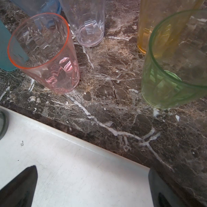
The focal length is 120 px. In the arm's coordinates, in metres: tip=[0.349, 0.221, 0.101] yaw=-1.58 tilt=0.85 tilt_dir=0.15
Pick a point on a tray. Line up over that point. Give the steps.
Tray: pixel (71, 170)
Going straight down, the gripper lands at: (101, 165)
Offset right in the picture ≈ -0.046 m
Offset up in the picture ≈ -0.007 m
Picture right, in the arm's axes = (cos(yaw), sin(yaw)) = (cos(-1.58), sin(-1.58)) = (-0.009, -1.000)
Picture up, in the arm's axes = (-sin(yaw), cos(yaw)) = (1.000, -0.009)
Move = offset right * picture right + offset up * picture up = -0.046 * (-0.009, -1.000) + (-0.007) * (1.000, -0.009) = (-0.007, 0.046) m
Target = tip + move = (0.349, 0.221) + (-0.007, 0.046) = (0.342, 0.267) m
Distance to move = sqrt((-0.007)^2 + 0.046^2) = 0.047 m
Lined up before moving (within 0.02 m)? 0.047 >= 0.02, so no
